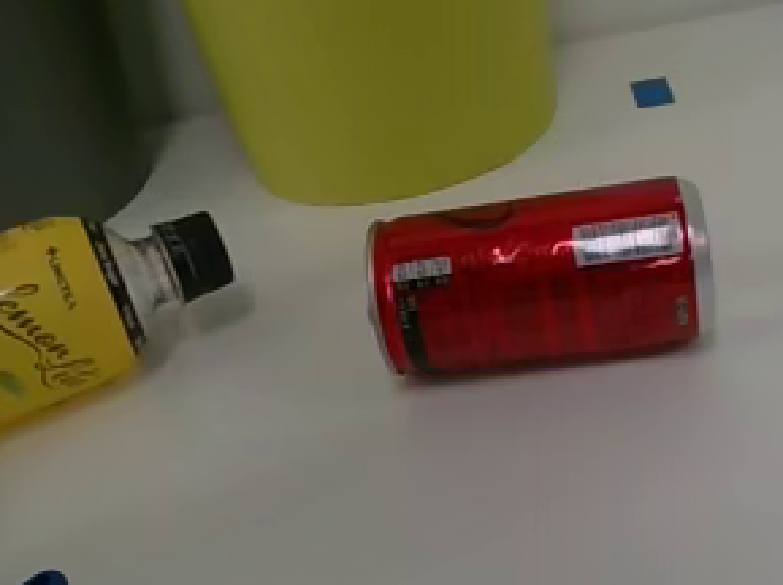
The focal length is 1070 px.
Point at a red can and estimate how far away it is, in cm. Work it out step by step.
Pixel: (635, 266)
Edge pixels: (371, 302), (709, 257)
Size in pixels = sqrt((709 - 371)^2 + (302 - 257)^2) = 341 px
Physical size ≈ 10.4 cm
Distance = focal length * physical size / size in pixels = 1070 * 10.4 / 341 = 32.6 cm
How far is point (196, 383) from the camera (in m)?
0.385
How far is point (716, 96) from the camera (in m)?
0.521
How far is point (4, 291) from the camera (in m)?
0.355
